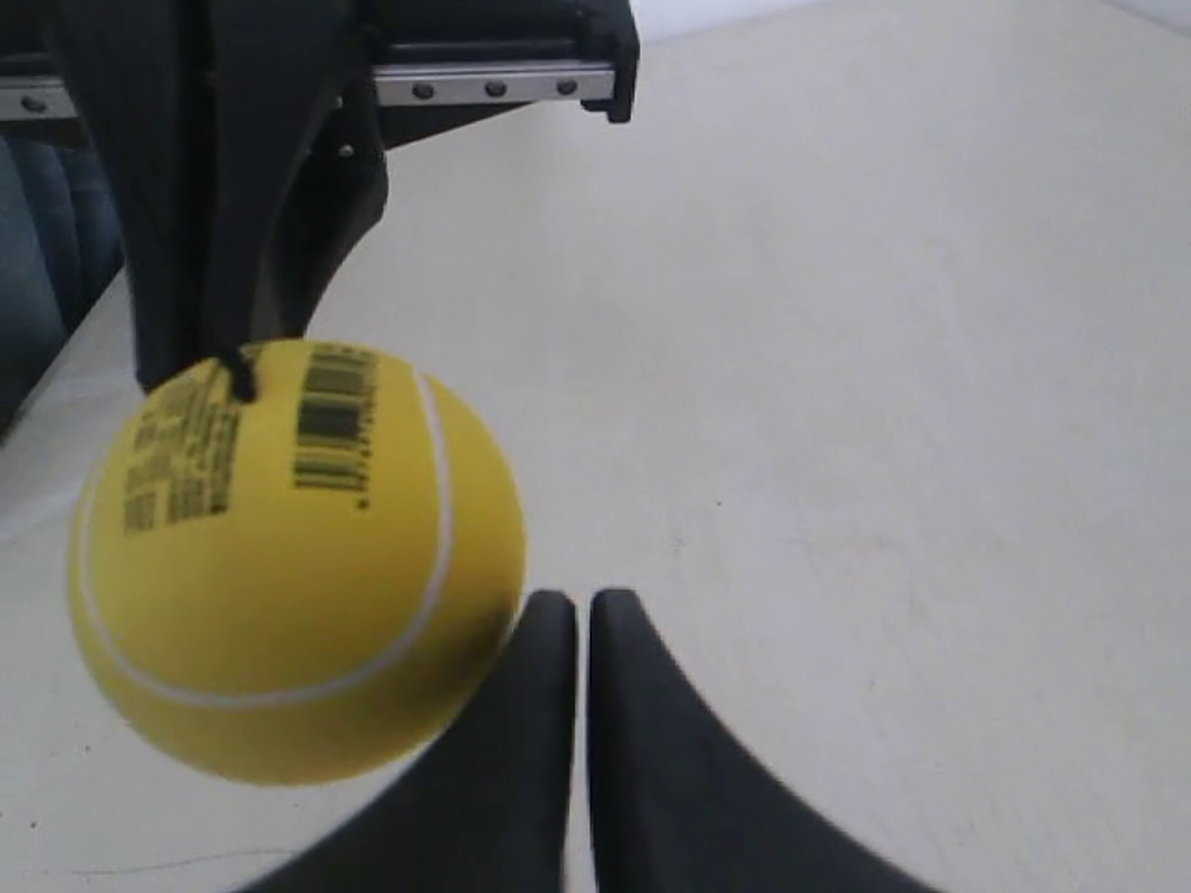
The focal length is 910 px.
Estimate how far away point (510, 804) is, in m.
0.070
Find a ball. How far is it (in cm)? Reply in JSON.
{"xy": [300, 559], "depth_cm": 9.4}
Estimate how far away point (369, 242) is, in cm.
56.5
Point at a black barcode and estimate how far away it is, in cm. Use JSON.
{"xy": [337, 389], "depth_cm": 10.4}
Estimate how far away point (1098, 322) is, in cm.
36.7
